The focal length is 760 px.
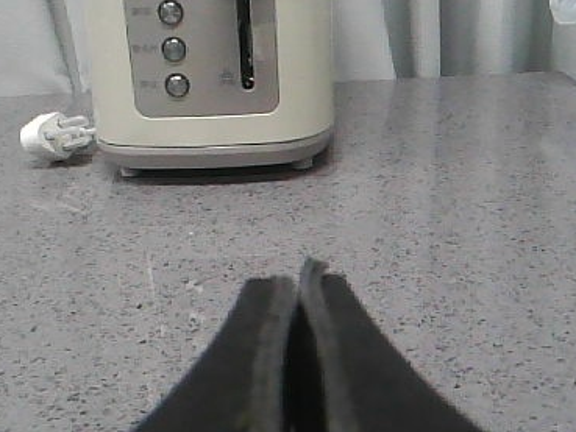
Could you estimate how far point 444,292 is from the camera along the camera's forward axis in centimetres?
33.2

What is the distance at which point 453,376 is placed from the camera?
27.8 cm

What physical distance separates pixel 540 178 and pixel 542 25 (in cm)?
30.0

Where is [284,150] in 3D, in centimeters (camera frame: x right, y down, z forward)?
(-0.2, -3.9, 44.8)

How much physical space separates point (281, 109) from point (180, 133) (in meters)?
0.060

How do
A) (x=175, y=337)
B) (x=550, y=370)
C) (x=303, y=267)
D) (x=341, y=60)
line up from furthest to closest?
(x=341, y=60) > (x=303, y=267) > (x=175, y=337) > (x=550, y=370)

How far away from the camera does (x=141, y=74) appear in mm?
428

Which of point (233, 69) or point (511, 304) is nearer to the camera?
point (511, 304)

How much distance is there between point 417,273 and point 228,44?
0.551 feet

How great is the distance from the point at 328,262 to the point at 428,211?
0.257 ft

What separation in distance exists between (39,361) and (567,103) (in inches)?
17.53

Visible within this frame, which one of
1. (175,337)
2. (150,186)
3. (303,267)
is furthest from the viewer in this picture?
(150,186)

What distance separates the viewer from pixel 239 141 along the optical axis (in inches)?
17.39

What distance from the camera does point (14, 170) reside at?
49.8 centimetres

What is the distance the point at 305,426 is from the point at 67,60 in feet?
2.084

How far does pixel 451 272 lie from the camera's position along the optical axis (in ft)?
1.139

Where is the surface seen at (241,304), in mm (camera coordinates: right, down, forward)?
(-7, 13, 111)

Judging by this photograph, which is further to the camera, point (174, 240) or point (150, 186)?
point (150, 186)

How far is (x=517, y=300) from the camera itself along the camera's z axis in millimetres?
324

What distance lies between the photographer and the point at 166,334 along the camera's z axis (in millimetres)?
312

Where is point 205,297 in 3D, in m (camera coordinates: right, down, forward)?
(-0.036, 0.035, 0.337)

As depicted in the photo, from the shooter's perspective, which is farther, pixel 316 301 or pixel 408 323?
pixel 408 323

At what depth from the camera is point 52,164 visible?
50.7 cm
